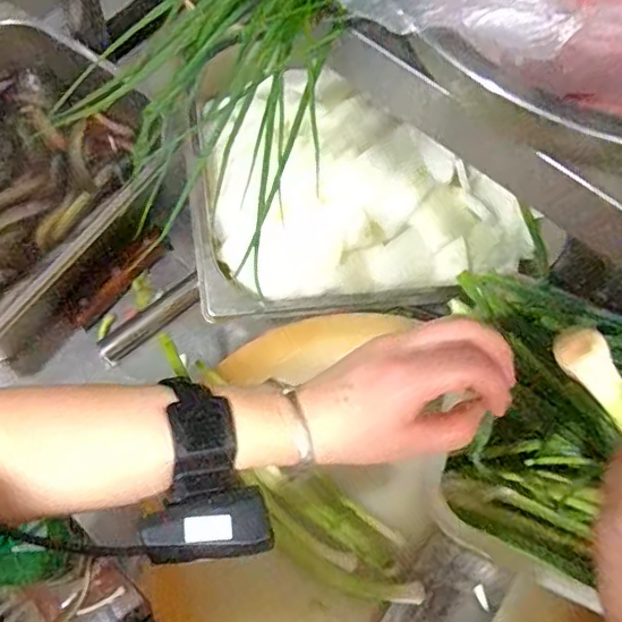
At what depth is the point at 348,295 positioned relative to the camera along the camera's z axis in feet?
1.779

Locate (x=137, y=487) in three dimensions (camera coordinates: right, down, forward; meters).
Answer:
(-0.096, 0.098, 0.352)

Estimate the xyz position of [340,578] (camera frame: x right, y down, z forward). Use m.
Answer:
(0.021, 0.210, 0.523)

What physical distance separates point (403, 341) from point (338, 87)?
0.309 m

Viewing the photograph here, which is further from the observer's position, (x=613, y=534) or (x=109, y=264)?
(x=109, y=264)

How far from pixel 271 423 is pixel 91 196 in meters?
0.364

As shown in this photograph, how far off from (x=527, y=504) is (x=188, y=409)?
0.287m

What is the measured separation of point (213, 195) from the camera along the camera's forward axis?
55.3cm

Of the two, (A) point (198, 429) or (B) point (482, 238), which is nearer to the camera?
(A) point (198, 429)

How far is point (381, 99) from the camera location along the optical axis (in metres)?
0.605

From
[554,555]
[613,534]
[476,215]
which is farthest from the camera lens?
[476,215]

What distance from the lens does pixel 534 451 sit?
1.738ft

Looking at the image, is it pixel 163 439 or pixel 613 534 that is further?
pixel 163 439

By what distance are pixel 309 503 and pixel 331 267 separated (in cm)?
19.0

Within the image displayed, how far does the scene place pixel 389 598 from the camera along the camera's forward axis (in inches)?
20.22

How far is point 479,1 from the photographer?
10.00 inches

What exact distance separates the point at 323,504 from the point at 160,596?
0.485 feet

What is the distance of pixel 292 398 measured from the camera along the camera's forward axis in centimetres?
38.5

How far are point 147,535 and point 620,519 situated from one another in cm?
22.6

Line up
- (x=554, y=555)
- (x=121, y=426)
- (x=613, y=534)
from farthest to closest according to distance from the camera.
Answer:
(x=554, y=555) → (x=121, y=426) → (x=613, y=534)

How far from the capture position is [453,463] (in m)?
0.528

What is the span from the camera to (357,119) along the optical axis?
0.579 meters

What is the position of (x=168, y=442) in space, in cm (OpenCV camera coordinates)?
(-7.9, 7.3, 35.6)
